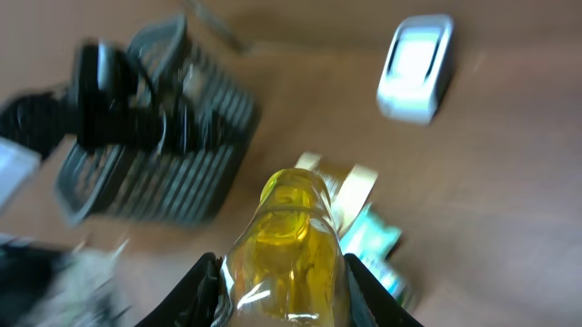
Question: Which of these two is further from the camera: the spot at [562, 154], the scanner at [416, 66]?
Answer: scanner at [416, 66]

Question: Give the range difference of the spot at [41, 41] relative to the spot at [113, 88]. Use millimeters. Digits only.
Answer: 352

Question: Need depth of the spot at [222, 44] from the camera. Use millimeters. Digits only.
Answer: 994

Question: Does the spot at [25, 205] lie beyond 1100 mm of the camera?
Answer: Nope.

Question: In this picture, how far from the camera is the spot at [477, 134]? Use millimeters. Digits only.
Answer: 419

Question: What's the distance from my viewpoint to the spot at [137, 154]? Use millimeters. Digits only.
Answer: 522

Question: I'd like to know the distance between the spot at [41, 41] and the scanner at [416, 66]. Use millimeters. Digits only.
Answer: 852

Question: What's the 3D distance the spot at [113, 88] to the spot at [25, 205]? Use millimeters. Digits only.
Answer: 652

